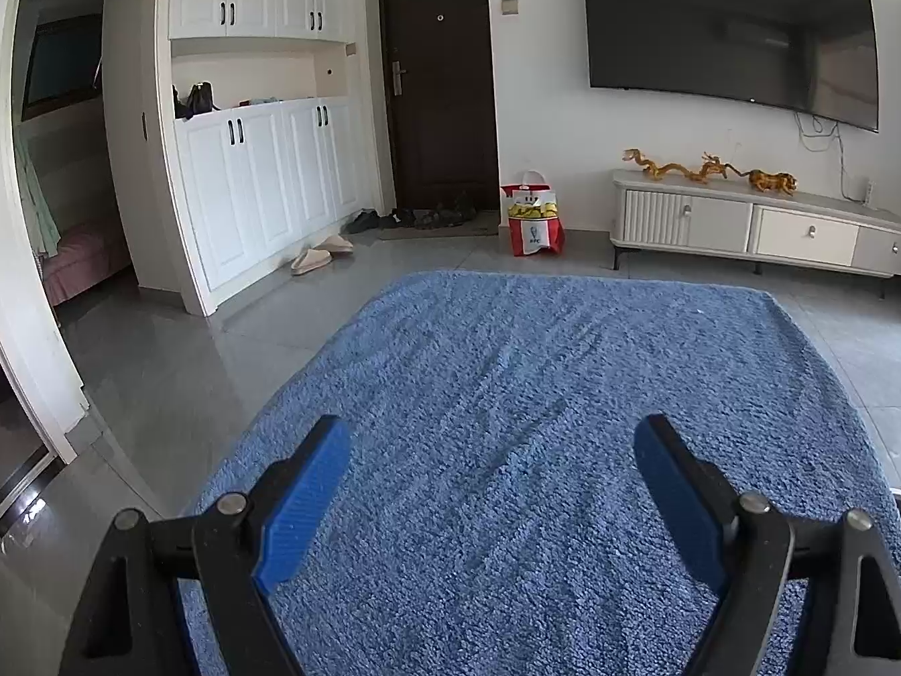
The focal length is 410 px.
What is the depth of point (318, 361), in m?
0.433
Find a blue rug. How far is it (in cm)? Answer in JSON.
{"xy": [493, 569], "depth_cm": 21.8}
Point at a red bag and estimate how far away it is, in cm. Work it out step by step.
Position in the image: (530, 202)
Endpoints: (508, 218), (557, 210)
Apparent size = √((557 - 508)² + (218 - 210)²) = 50 px
Actual size ≈ 23.7 cm
Distance from the camera = focal length · actual size / apparent size = 410 · 23.7 / 50 = 194.3 cm
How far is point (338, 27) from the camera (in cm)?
213.7
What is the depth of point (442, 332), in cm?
47.9
